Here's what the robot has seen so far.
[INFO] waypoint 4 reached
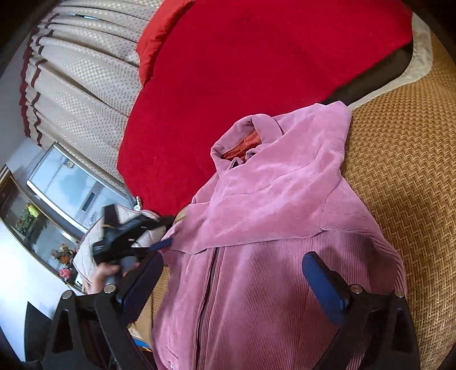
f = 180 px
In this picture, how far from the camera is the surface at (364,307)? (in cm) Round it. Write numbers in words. five centimetres
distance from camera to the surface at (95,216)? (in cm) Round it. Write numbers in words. one hundred fourteen centimetres
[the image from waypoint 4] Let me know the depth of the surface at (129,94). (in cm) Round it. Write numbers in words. seventy-two centimetres
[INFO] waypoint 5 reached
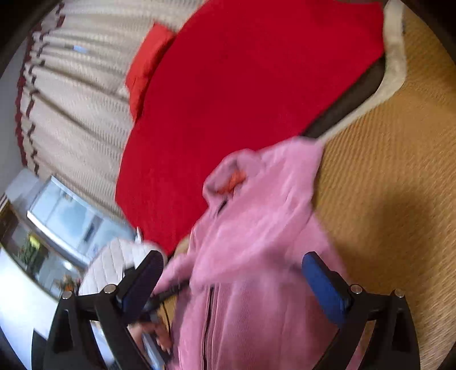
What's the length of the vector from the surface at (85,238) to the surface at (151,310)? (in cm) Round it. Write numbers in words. one hundred thirty-seven centimetres
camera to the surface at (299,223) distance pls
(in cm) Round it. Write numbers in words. nineteen centimetres
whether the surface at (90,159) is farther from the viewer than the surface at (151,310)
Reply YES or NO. YES
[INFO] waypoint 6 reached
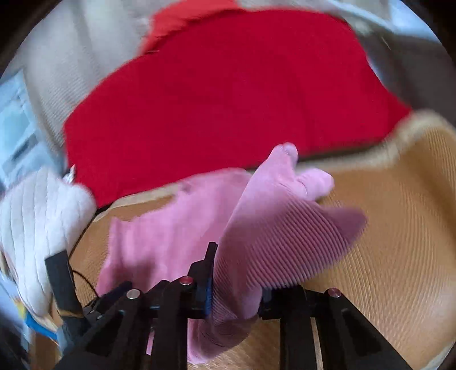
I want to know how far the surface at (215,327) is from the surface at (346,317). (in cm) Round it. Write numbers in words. seven centimetres
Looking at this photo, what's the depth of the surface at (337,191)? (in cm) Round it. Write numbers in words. thirty-three centimetres
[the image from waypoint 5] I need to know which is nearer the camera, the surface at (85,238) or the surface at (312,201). the surface at (312,201)
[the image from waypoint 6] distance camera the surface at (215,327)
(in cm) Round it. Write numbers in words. eight centimetres
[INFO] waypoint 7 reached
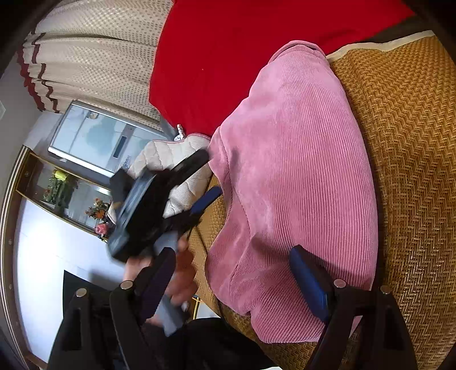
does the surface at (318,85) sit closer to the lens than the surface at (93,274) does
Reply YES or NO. YES
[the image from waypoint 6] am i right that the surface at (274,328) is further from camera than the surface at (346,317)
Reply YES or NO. YES
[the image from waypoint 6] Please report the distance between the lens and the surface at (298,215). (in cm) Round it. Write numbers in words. seven centimetres
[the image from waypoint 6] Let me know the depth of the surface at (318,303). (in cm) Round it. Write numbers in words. seven centimetres
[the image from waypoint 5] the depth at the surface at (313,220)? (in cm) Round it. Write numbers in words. eighteen centimetres
